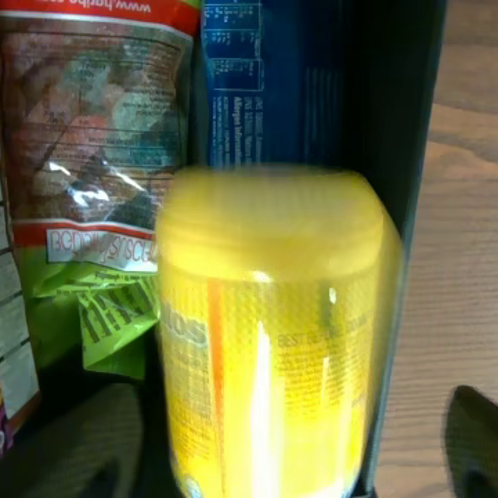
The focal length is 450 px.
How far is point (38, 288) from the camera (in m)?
0.154
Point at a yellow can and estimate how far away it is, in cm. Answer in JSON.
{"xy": [271, 237], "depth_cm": 9.6}
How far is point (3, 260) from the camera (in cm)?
13.5
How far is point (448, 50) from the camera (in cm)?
17.3
